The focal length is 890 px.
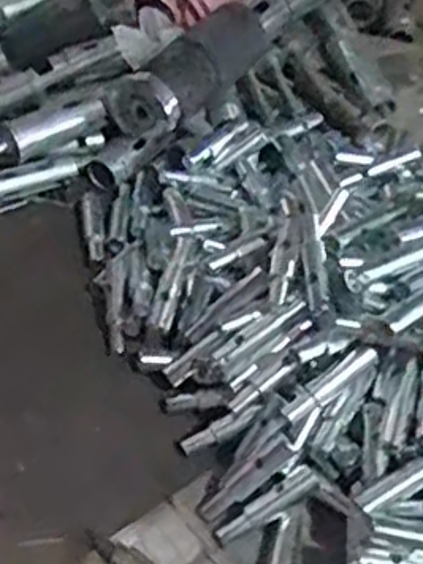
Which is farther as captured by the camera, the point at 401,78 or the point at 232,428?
the point at 401,78

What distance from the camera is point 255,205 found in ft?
1.616

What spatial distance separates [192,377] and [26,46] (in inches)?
9.88

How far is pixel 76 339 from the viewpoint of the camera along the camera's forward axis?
45.1cm

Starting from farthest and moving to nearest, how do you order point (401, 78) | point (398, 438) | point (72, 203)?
point (401, 78) > point (72, 203) > point (398, 438)

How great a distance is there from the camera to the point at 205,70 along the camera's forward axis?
513 millimetres

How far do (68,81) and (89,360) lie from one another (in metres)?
0.186

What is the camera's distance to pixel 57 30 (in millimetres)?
554

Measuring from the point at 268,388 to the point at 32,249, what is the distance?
15.2cm

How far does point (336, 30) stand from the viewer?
0.618m

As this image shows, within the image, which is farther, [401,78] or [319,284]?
[401,78]

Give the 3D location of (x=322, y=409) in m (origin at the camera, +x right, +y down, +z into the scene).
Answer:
(0.050, 0.058, 0.405)

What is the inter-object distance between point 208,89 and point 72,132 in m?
0.083

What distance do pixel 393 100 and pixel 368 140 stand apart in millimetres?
74

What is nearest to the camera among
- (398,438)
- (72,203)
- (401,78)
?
(398,438)

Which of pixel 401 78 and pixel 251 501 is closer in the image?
pixel 251 501

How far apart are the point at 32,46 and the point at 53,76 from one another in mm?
39

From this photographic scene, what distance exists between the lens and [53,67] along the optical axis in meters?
0.526

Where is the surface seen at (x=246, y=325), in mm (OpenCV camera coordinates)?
(16, 21, 422)

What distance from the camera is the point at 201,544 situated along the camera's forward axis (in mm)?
392

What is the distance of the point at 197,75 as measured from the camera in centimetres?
51.2

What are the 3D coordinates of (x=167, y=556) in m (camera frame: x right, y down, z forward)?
(-0.019, 0.119, 0.385)

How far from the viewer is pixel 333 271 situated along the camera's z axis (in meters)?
0.430
